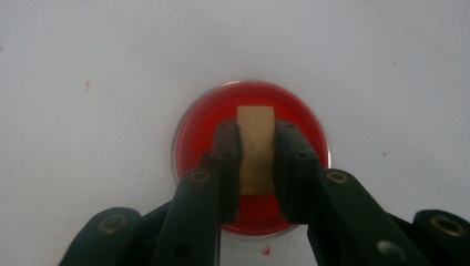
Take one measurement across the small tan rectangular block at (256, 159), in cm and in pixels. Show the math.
Physical size ≈ 3.5 cm
Edges: (256, 106), (256, 195)
Size in the image = 195 - 106 = 89 px
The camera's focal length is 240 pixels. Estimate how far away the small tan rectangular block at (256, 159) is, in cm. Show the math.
Distance from the camera = focal length * physical size / size in the image = 240 * 3.5 / 89 = 9.4 cm
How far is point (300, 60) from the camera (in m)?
0.148
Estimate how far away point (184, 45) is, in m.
0.143
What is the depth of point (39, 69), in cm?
13.2
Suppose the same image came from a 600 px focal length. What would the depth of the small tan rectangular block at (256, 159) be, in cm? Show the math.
Distance from the camera = focal length * physical size / size in the image = 600 * 3.5 / 89 = 23.6 cm
